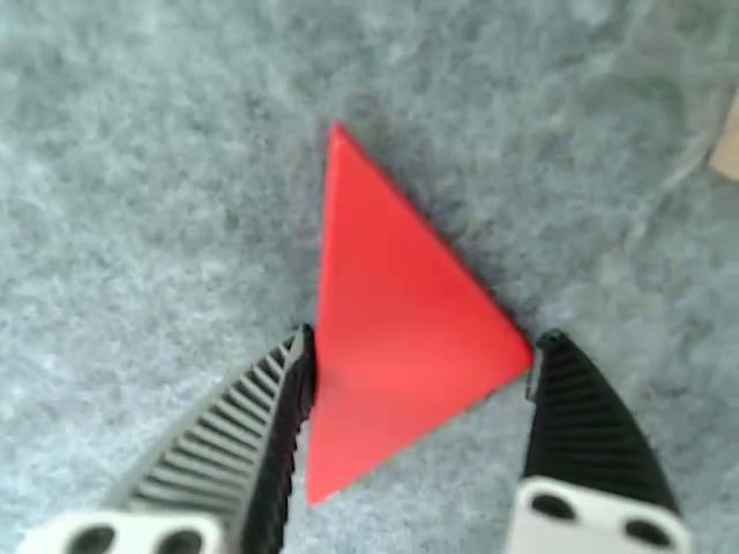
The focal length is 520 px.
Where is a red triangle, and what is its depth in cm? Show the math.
Pixel: (413, 343)
Edges: (318, 312), (512, 324)
Span in pixels = √((512 - 318)² + (324 - 312)²) = 194 px
Physical span ≈ 4.1 cm
Distance = focal length × physical span / span in pixels = 520 × 4.1 / 194 = 11.0 cm
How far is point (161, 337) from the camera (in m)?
0.12
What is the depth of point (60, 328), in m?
0.12
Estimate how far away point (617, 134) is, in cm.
9.5
